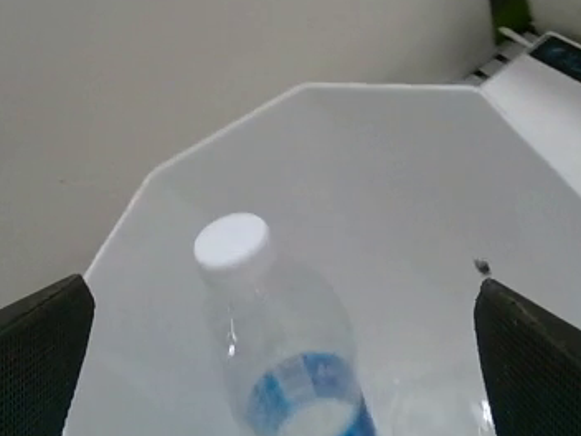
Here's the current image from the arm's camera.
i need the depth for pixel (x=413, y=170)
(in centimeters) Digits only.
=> 30.3
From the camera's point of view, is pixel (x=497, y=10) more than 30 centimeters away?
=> yes
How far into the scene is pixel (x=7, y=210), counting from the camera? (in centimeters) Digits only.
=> 55.9
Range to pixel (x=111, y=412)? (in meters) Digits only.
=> 0.267
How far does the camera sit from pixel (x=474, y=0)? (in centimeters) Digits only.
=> 66.9
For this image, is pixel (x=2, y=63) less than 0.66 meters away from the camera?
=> yes
